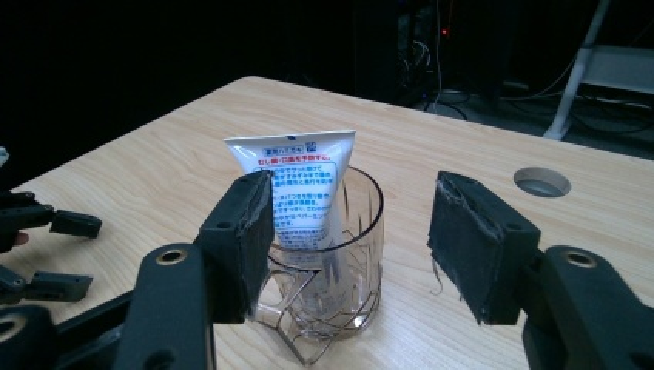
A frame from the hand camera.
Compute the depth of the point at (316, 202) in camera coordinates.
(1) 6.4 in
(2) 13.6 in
(1)
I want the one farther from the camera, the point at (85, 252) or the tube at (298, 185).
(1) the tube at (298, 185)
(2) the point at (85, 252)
(2)
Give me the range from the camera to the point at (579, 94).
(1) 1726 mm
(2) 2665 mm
(1)
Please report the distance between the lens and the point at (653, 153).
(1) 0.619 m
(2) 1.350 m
(2)
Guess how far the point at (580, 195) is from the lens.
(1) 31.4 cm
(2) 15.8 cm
(1)
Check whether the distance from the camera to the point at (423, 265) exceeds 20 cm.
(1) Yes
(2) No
(1)
